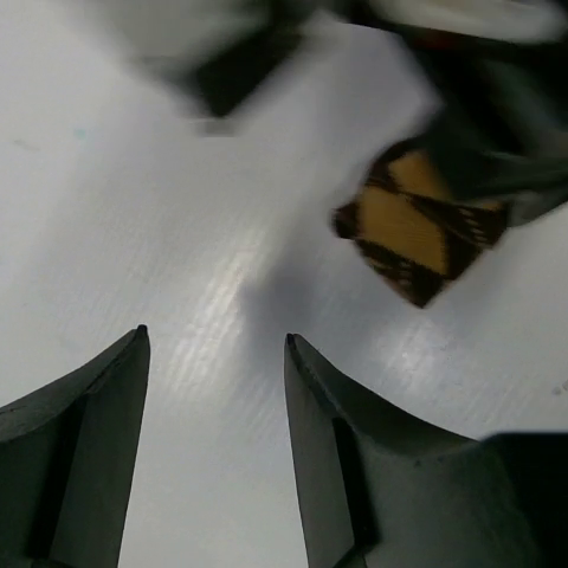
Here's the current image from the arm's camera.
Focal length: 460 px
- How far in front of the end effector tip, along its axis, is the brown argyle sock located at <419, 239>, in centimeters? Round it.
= 5
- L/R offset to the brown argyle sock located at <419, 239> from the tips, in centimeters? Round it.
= right by 8
